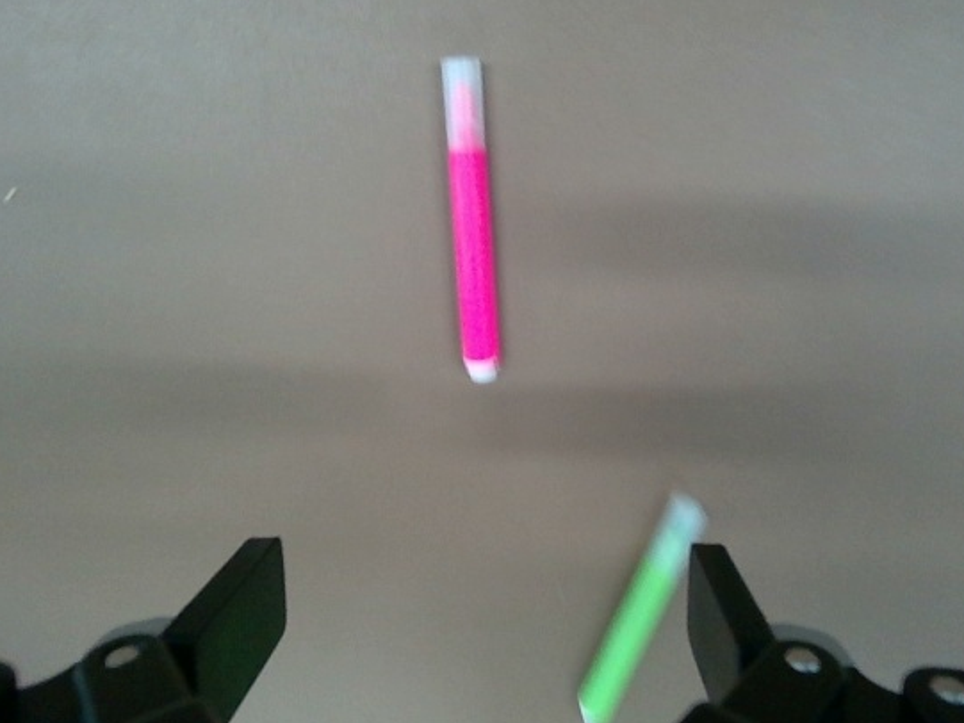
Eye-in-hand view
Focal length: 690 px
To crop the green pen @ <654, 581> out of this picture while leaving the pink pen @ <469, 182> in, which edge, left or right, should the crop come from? right
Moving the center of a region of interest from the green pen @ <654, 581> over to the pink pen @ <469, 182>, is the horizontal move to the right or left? left
